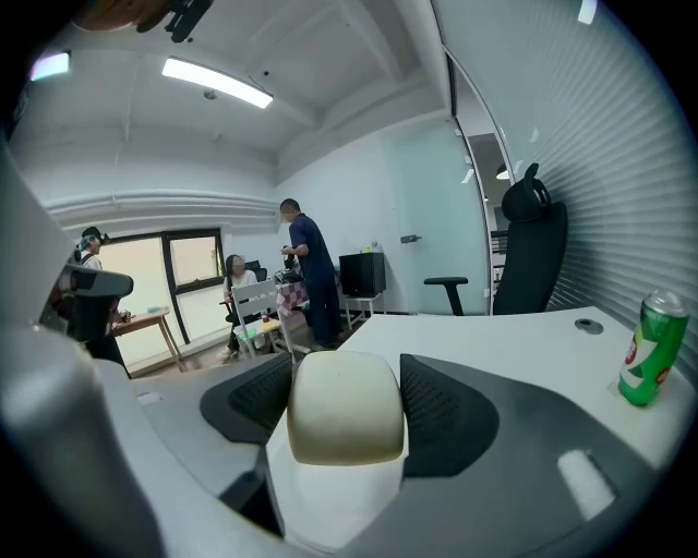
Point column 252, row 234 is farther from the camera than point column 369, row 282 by 0.90 metres.
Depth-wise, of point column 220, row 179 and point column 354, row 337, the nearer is point column 354, row 337.
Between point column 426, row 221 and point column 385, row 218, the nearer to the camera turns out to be point column 426, row 221.
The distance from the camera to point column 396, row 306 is 2.07 metres.
